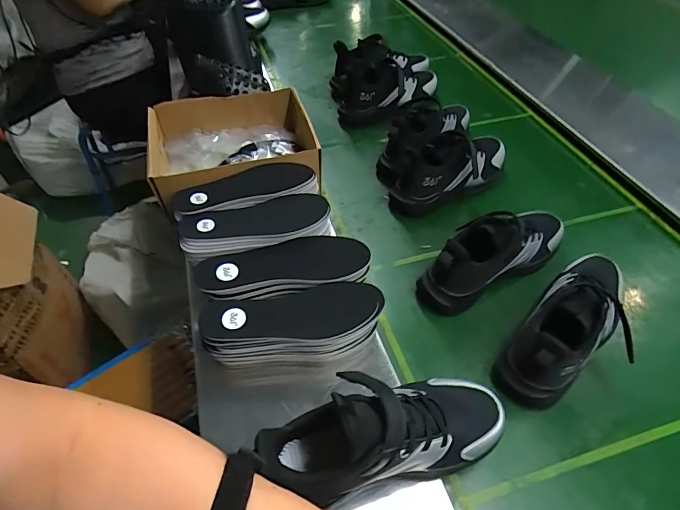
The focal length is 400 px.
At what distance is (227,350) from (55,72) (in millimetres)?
1117

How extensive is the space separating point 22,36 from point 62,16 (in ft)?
0.795

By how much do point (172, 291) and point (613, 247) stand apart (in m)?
1.056

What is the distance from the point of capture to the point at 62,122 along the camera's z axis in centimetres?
156.8

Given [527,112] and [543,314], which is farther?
[527,112]

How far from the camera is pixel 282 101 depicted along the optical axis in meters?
0.760

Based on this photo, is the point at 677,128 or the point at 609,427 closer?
the point at 609,427

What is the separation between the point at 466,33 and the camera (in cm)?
139.7

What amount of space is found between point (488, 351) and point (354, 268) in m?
0.217

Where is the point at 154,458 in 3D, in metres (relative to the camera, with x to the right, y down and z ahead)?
(-0.115, 0.126, 0.249)

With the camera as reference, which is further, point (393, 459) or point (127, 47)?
point (127, 47)

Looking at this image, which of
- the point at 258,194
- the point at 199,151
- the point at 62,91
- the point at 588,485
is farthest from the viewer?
the point at 62,91

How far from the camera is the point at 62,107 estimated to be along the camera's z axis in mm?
1553

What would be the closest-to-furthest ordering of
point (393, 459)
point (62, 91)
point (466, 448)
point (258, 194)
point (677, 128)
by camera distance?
point (393, 459) → point (466, 448) → point (258, 194) → point (677, 128) → point (62, 91)

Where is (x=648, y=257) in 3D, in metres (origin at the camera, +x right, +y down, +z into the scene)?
(0.487, 0.004, 0.633)

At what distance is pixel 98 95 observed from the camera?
3.651 feet

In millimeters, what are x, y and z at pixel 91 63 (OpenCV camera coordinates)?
(-659, -506, 1062)

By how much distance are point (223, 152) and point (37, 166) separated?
1332mm

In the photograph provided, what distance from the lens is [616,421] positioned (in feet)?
1.579

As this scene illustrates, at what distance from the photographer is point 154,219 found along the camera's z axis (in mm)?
1313

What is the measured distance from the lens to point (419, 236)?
2.241 feet

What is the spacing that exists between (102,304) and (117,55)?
69.4 centimetres

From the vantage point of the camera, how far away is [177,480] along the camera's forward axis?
0.812 ft
